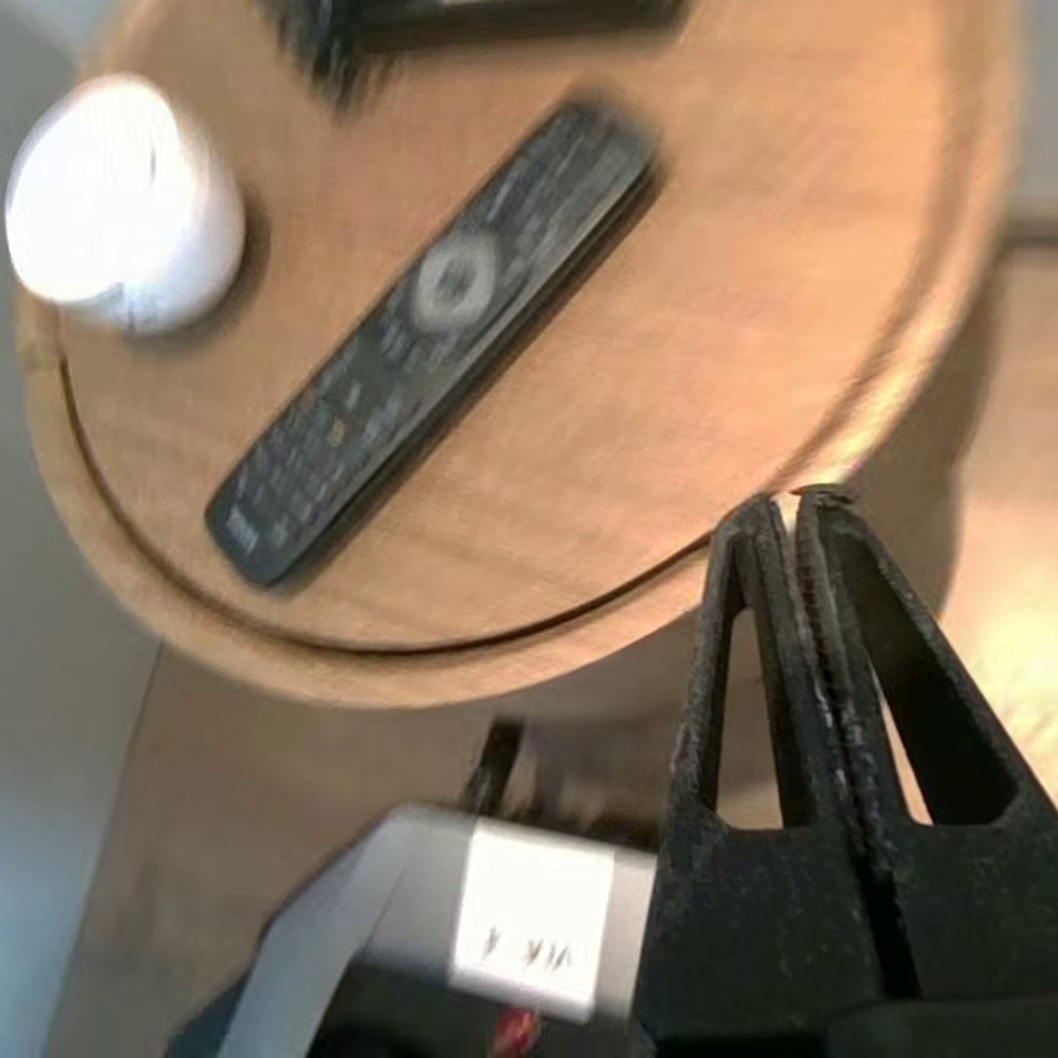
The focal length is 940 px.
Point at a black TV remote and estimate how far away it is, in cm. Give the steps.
Location: (385, 394)
Edge pixels: (235, 564), (628, 120)
Size in the image = √((628 − 235)² + (564 − 120)²) = 593 px
Physical size ≈ 21.9 cm
Depth = focal length × physical size / size in the image = 940 × 21.9 / 593 = 34.7 cm
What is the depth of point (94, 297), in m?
0.348
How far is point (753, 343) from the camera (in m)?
0.327
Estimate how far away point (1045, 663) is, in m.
0.795
